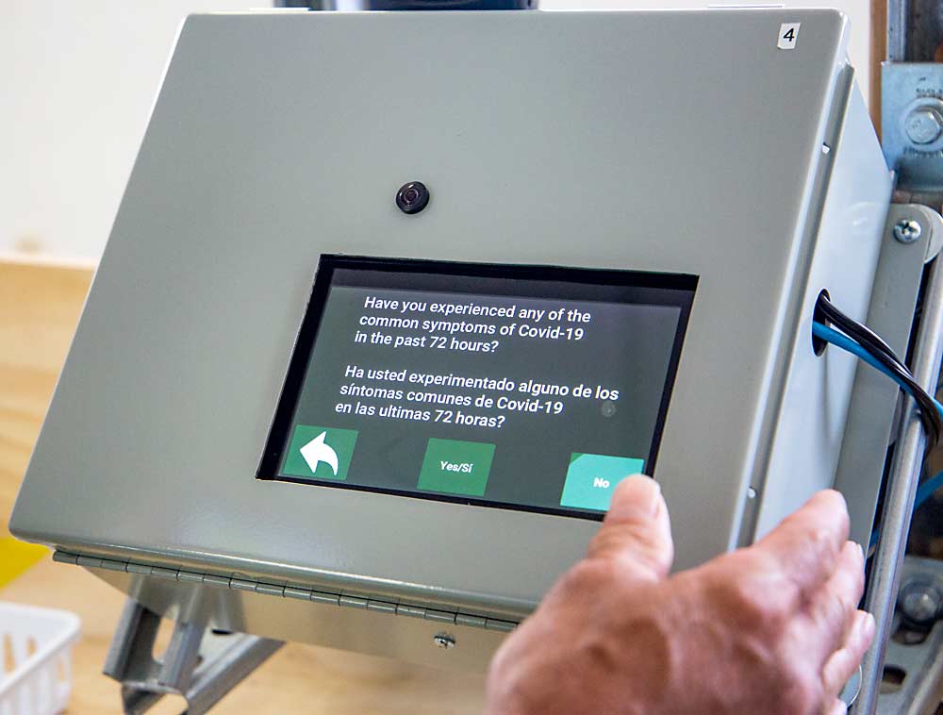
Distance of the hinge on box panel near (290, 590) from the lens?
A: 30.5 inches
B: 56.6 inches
A

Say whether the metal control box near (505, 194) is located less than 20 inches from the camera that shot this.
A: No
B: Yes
A

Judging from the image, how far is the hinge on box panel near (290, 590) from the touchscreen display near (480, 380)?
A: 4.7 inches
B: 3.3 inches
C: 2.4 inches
A

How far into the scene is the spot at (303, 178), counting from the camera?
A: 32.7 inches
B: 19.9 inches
A

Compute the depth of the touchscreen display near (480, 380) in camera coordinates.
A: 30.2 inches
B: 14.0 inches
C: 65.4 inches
A

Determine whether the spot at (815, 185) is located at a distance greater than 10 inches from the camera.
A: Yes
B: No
A

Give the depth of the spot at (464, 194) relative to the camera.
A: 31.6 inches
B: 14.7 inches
A

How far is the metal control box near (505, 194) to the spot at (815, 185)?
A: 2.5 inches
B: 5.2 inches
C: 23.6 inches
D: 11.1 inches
B

